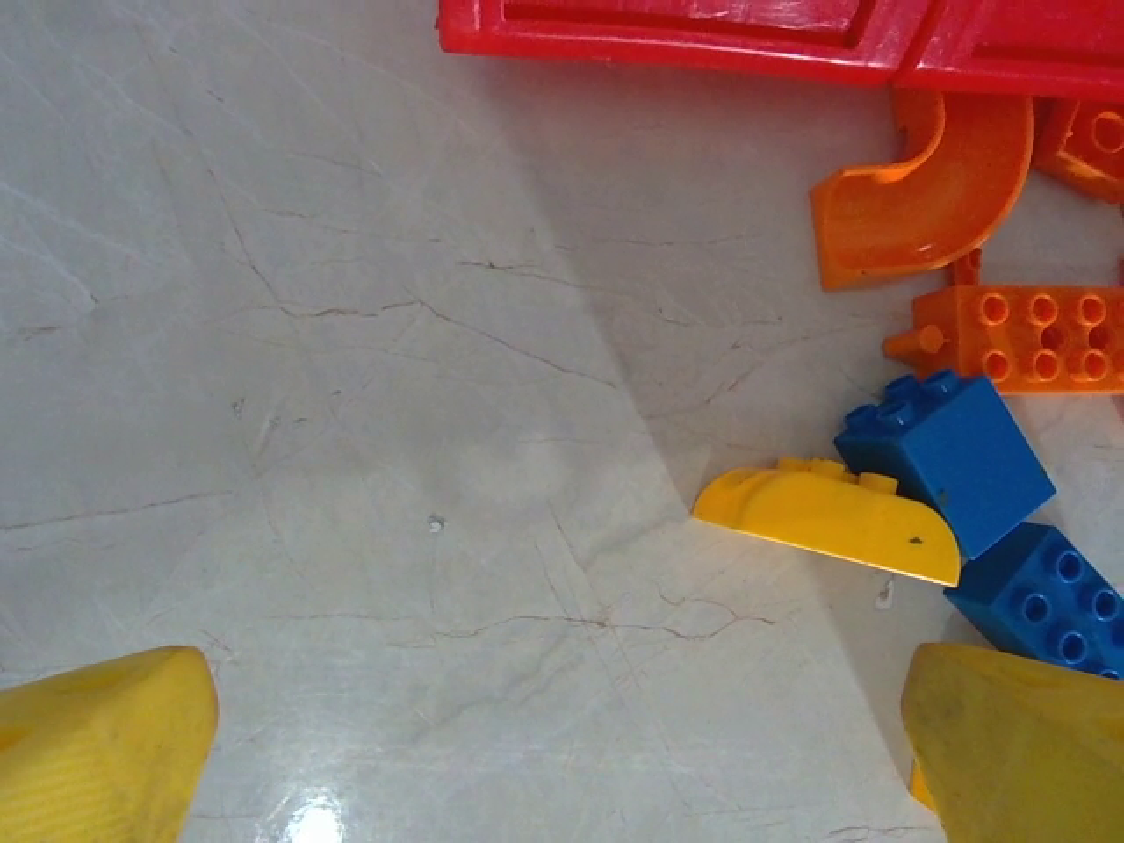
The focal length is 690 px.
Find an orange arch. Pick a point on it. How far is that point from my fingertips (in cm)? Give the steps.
Where the fingertips would meet: at (557, 684), depth ≈ 9.3 cm
Orange arch: at (922, 185), depth ≈ 19.9 cm
Ahead = object depth − fingertip depth = 19.9 − 9.3 = 10.6 cm
Right of the fingertips ≈ 10.7 cm
Down from the fingertips ≈ -10.5 cm
Distance = √(ahead² + right² + down²) = √(10.6² + 10.7² + (-10.5)²) = 18.4 cm
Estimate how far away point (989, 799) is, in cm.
7.7
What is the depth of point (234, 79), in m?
0.183
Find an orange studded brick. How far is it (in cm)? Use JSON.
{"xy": [1037, 334], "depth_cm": 19.7}
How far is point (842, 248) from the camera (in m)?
0.201
